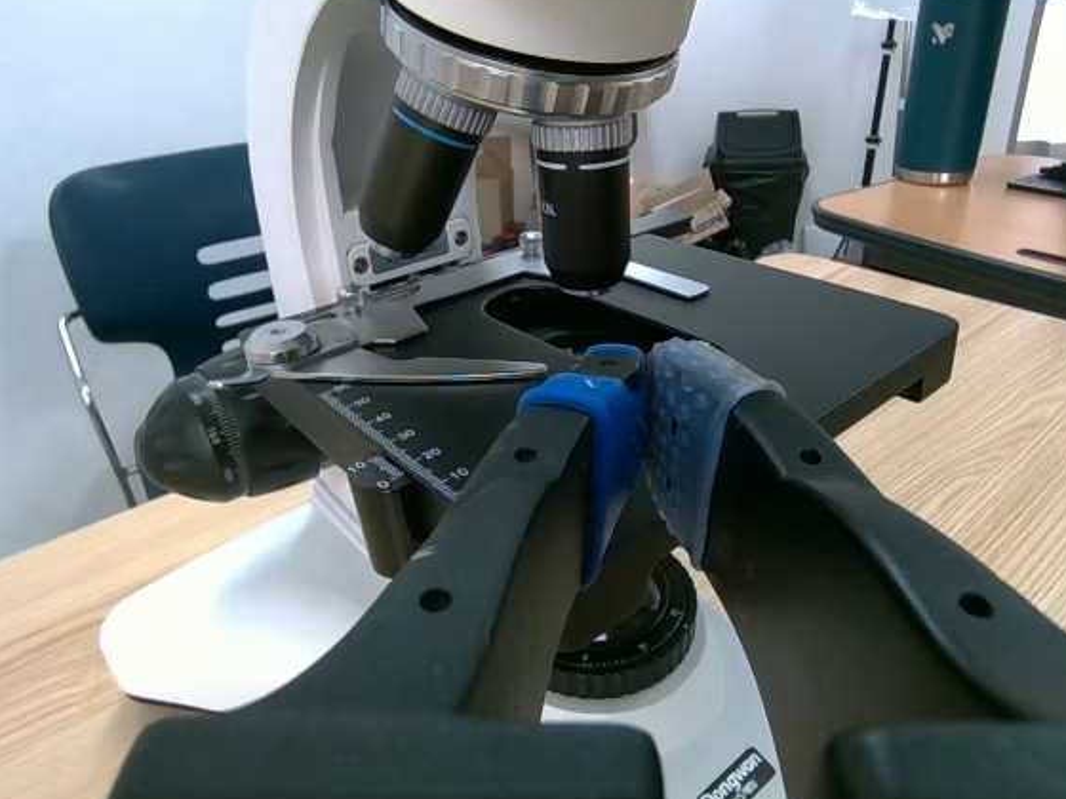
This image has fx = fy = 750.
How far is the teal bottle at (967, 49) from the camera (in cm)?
87.2
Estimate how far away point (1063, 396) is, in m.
0.50
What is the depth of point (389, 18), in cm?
15.7
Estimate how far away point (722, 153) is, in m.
2.15
